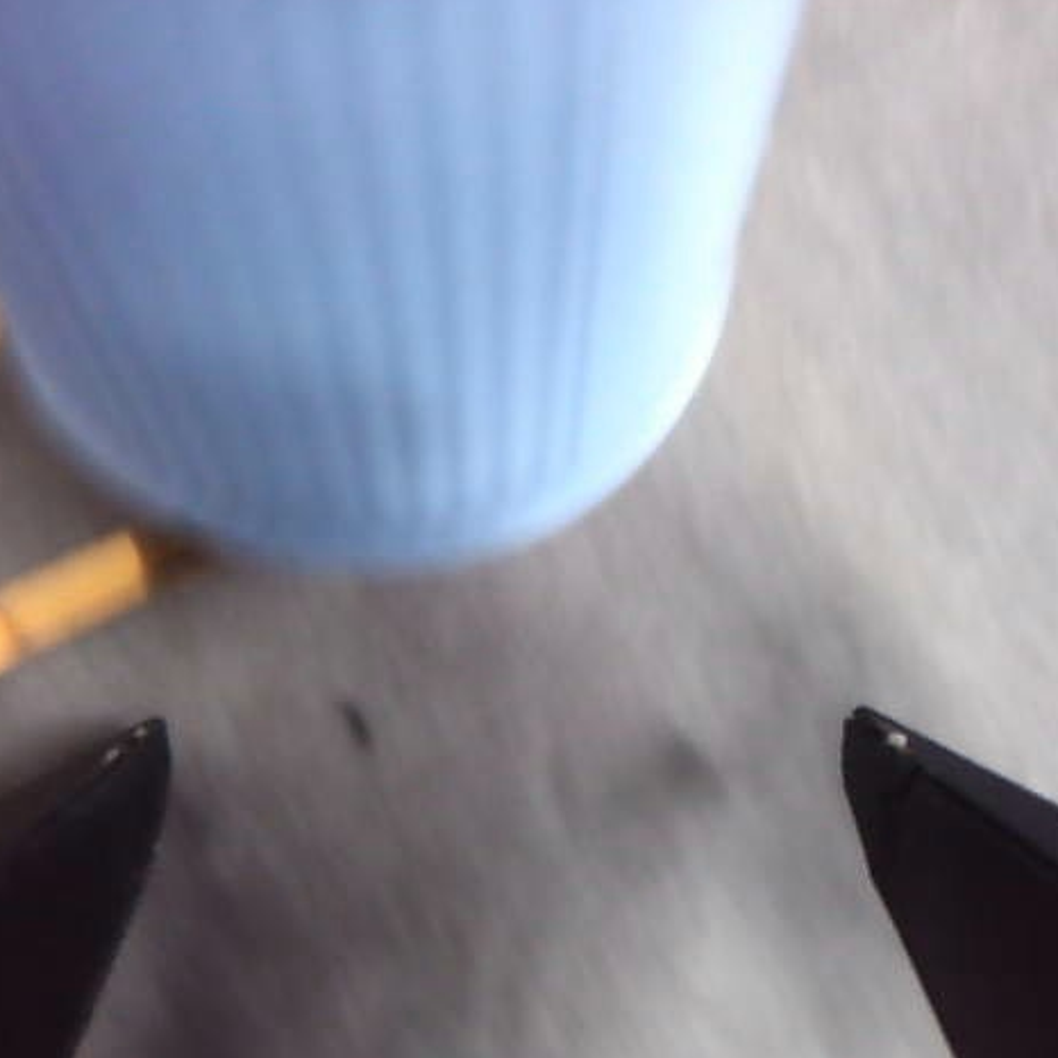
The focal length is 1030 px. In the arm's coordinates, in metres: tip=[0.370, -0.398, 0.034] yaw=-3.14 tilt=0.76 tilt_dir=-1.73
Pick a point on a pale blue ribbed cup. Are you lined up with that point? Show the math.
Pale blue ribbed cup: pixel (359, 271)
Going straight down, the gripper lands at: (492, 770)
Gap right in the picture ≈ -0.021 m
Gap up in the picture ≈ 0.021 m
Picture right, in the arm's axes = (cos(yaw), sin(yaw)) = (cos(-3.14), sin(-3.14)) = (-1.000, -0.002)
Picture up, in the arm's axes = (-sin(yaw), cos(yaw)) = (0.002, -1.000)
Move = gap right × picture right + gap up × picture up = -0.021 × (-1.000, -0.002) + 0.021 × (0.002, -1.000) = (0.021, -0.021) m
Goal = tip + move = (0.370, -0.398) + (0.021, -0.021) = (0.391, -0.419) m
Distance to move = √(0.021² + (-0.021)²) = 0.030 m
Lined up (within 0.02 m)? 0.030 ≥ 0.02, so no
